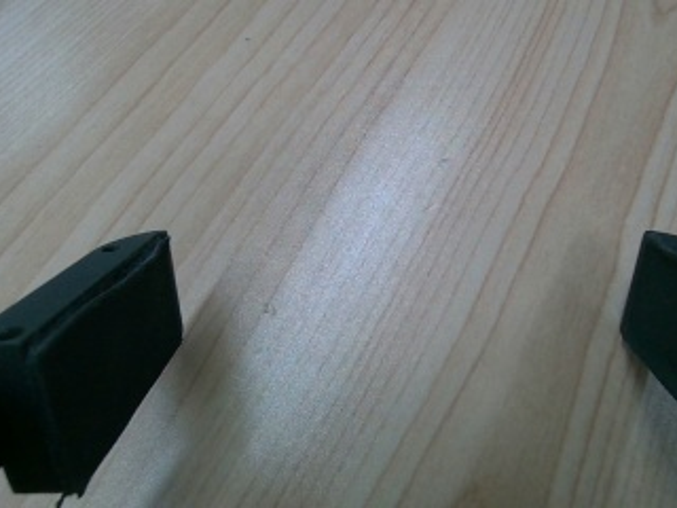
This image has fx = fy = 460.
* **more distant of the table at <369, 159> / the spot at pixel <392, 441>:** the table at <369, 159>
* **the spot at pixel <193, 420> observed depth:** 9.6 cm
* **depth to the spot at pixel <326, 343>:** 10.0 cm
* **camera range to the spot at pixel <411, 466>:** 8.8 cm
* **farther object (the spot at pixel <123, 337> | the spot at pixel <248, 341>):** the spot at pixel <248, 341>
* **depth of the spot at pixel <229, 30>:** 14.2 cm
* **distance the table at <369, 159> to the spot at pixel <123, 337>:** 7.1 cm
